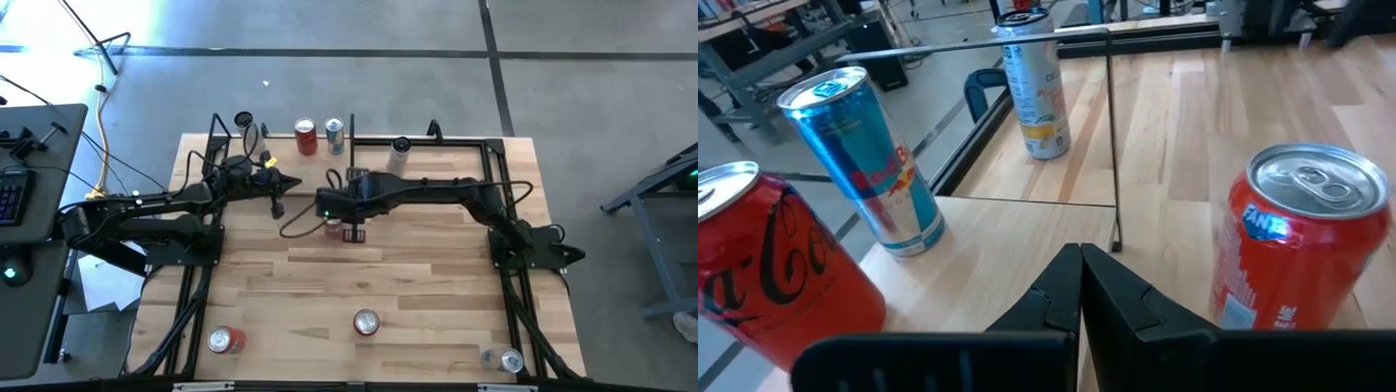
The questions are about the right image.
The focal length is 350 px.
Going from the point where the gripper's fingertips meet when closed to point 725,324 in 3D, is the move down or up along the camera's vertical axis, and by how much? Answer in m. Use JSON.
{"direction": "down", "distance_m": 0.040}

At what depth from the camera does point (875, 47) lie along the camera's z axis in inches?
126.09

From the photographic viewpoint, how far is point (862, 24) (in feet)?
10.23

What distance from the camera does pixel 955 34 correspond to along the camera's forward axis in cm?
430.9

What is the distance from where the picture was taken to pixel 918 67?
12.148 feet

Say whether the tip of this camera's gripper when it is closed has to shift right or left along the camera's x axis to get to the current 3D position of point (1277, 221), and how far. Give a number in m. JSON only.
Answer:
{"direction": "right", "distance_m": 0.087}

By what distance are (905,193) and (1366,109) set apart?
48.2 centimetres

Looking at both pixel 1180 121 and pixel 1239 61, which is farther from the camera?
pixel 1239 61

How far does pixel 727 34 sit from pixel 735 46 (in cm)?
8.9

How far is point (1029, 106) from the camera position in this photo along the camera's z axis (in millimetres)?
387

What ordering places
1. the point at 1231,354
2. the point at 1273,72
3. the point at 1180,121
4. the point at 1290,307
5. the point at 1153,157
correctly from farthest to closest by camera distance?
the point at 1273,72
the point at 1180,121
the point at 1153,157
the point at 1290,307
the point at 1231,354

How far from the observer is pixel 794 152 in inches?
104.17

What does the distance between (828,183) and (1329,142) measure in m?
2.51

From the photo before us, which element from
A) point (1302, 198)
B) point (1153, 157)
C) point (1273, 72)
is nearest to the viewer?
point (1302, 198)

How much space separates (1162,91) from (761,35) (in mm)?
3793

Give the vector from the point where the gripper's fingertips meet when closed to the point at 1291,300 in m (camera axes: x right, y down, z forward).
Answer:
(0.103, 0.029, 0.055)

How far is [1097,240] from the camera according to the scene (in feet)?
0.86

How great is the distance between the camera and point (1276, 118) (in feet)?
1.33

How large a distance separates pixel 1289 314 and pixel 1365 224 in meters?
0.06

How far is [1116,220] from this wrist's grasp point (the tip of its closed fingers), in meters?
0.18

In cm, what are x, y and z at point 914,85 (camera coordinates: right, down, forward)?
(-128.0, -108.2, 333.9)

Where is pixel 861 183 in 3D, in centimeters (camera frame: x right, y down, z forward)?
(-12.5, -1.0, 23.3)

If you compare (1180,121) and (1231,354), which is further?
(1180,121)

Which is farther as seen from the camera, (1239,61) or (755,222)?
(1239,61)

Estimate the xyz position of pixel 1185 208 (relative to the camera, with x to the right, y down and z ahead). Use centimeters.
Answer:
(12.7, 0.9, 32.9)

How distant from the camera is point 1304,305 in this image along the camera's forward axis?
164 millimetres

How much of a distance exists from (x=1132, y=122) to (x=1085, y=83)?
154 mm
